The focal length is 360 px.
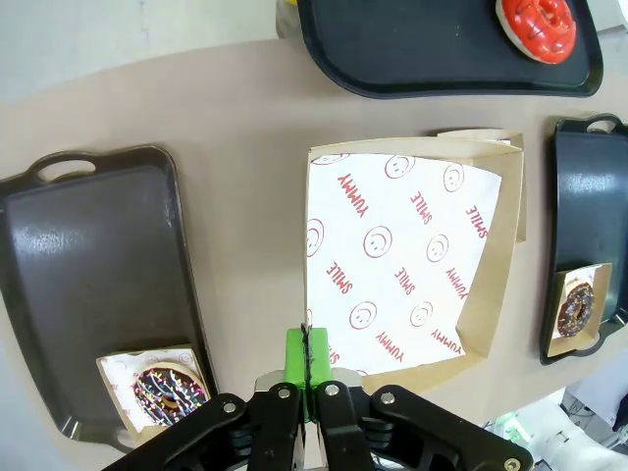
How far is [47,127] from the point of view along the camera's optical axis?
328 mm

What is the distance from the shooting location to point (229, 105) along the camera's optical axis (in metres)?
0.36

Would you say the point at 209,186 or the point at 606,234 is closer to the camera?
the point at 209,186

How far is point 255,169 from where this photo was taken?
37.5 centimetres

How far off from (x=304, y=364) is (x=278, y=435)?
0.04m

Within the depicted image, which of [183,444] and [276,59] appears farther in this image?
[276,59]

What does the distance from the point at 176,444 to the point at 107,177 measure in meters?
0.36

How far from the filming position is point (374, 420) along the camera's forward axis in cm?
9.2

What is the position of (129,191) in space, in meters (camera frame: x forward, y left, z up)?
(0.359, 0.206, 0.054)

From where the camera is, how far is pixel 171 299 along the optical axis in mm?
390

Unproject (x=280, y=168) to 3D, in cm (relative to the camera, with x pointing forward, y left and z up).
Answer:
(37.9, 3.6, 7.8)

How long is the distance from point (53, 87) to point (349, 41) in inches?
14.12

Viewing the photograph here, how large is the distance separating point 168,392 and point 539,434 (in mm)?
798

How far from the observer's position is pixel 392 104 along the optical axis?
0.38m

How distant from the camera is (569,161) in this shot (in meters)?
0.42

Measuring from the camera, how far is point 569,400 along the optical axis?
175.7cm

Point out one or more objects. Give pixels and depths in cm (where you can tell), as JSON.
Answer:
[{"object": "box", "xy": [412, 266]}, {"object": "red donut", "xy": [537, 26], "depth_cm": 32.3}]
